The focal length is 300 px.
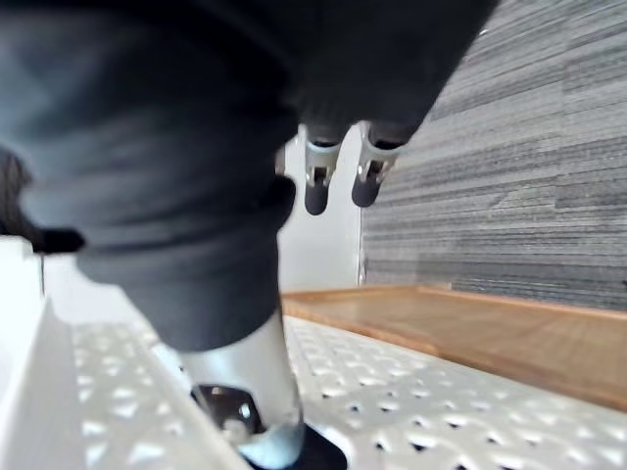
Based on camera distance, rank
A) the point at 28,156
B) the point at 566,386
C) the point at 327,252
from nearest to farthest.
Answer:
the point at 28,156
the point at 566,386
the point at 327,252

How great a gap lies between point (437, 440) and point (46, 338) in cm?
18.4

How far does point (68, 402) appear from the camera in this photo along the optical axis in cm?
10.2

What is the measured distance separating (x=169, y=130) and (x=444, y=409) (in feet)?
0.423

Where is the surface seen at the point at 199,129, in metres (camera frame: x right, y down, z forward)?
(-0.015, -0.017, 0.042)

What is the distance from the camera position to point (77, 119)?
3.7cm

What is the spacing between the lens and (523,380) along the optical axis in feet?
0.457

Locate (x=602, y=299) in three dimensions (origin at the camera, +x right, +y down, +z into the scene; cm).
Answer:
(42.4, 7.3, 41.5)

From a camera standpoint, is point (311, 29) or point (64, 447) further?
point (64, 447)

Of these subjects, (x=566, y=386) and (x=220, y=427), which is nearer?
(x=220, y=427)

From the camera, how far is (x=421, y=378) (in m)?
0.138

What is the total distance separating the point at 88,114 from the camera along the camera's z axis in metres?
0.037

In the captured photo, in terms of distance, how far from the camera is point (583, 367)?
15.8 centimetres

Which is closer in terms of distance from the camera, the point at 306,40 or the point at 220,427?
the point at 306,40

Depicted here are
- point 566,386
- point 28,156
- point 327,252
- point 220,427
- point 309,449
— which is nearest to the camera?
point 28,156

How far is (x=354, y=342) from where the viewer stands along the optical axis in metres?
0.177

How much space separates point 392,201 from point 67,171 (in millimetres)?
718

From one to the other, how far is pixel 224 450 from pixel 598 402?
0.156 metres

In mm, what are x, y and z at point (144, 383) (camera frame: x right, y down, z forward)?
(-68, 58, 126)

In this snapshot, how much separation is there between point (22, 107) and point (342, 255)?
66.0cm

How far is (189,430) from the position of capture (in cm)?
9.3

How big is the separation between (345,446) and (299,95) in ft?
0.326

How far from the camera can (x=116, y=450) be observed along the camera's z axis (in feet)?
0.267
